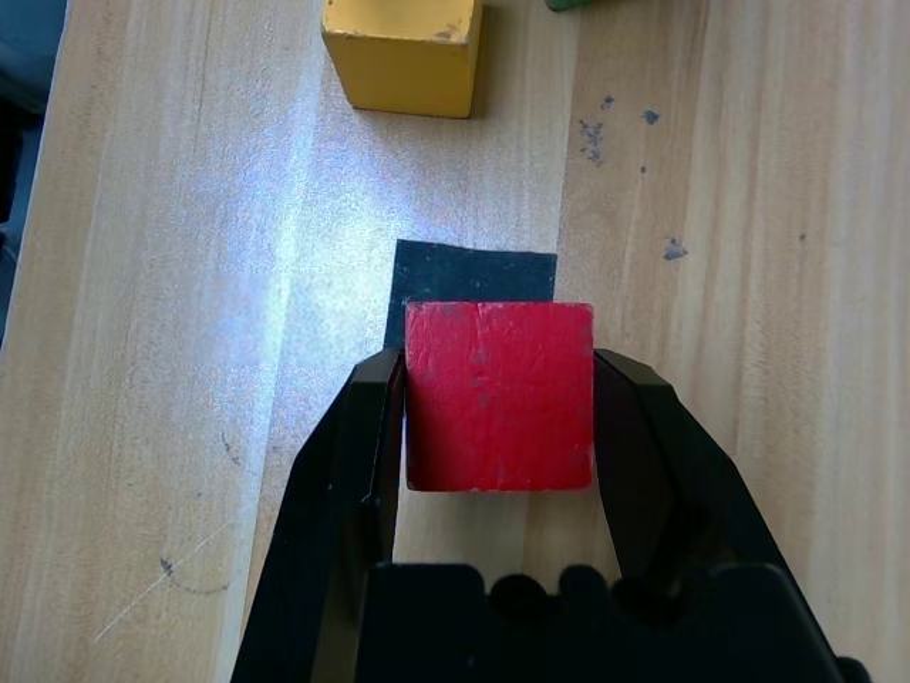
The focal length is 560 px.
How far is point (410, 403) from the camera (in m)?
0.123
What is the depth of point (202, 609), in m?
0.161
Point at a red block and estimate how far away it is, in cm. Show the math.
Location: (499, 394)
Edge pixels: (499, 302), (499, 491)
Size in the image = 491 - 302 = 189 px
Actual size ≈ 4.1 cm
Depth = focal length × actual size / size in the image = 560 × 4.1 / 189 = 12.1 cm
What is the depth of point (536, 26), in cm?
18.1
